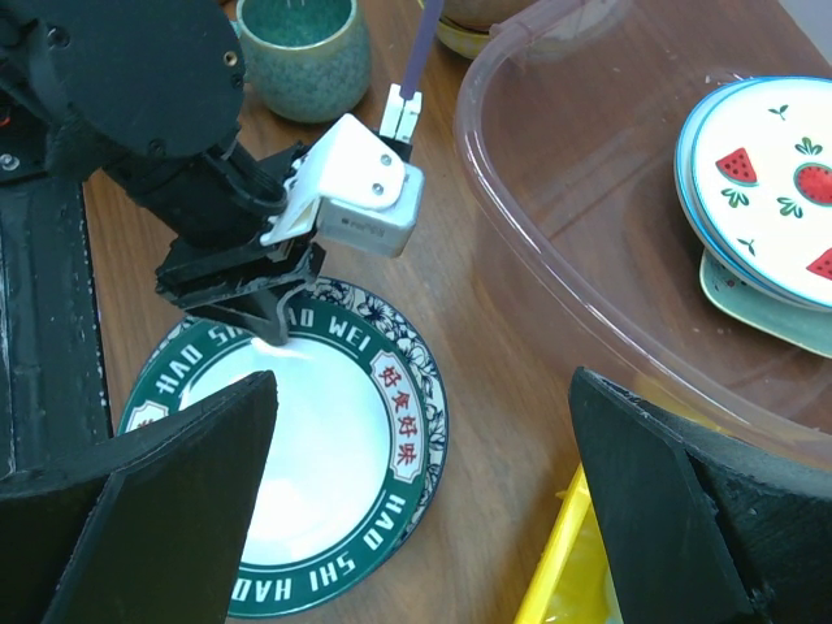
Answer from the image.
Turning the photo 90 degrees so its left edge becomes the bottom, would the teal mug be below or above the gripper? Below
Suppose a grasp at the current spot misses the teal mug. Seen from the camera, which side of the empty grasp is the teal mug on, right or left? Left
